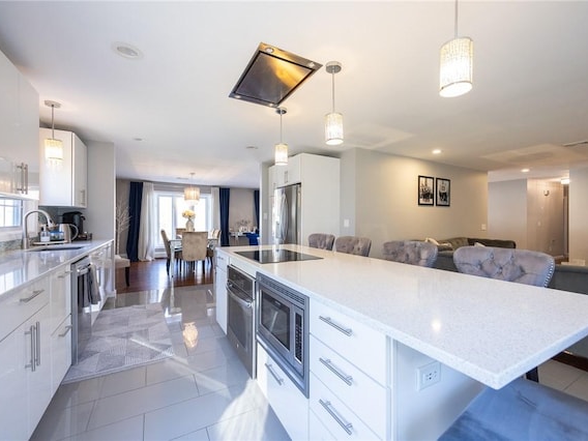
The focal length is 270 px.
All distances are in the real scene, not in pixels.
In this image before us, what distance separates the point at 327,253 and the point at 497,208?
8.16 meters

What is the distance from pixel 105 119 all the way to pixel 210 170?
3321 mm

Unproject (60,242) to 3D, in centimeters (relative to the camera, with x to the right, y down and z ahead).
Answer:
(-266, 25, 323)

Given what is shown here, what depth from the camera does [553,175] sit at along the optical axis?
265 inches

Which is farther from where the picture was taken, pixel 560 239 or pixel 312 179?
pixel 560 239

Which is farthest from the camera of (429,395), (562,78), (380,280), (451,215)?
(451,215)

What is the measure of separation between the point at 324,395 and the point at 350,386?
21 centimetres

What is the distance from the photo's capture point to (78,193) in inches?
142

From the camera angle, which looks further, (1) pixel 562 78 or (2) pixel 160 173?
(2) pixel 160 173

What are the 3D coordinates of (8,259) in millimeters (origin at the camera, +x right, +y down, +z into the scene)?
(-2137, 291, 2134)

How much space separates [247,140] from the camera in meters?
4.04

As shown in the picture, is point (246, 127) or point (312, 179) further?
point (312, 179)

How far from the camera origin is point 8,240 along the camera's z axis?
2627 mm

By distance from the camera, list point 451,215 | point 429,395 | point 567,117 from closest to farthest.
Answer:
1. point 429,395
2. point 567,117
3. point 451,215

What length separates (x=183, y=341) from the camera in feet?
8.99

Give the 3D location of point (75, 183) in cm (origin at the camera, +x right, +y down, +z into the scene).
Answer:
(-271, -46, 350)

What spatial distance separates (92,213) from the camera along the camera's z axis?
13.6 ft

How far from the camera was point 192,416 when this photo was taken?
5.61 ft

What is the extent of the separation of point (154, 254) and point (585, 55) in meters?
9.49

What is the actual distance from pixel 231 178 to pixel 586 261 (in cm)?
862

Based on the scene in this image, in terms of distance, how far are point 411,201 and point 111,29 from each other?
188 inches

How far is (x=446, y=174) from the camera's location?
5.55m

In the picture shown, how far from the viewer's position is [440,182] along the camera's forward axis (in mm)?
5458
